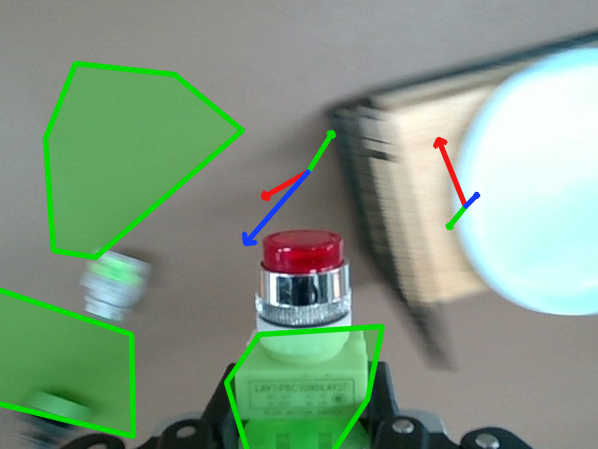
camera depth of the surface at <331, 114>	18 in
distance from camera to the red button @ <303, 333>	6 in
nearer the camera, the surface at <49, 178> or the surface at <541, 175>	the surface at <541, 175>
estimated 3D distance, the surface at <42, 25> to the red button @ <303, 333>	17 in
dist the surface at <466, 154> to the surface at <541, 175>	2 in
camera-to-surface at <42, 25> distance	17 in
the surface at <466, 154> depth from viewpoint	12 in
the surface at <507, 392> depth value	21 in
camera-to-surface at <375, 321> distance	20 in
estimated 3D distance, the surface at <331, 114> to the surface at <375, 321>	9 in
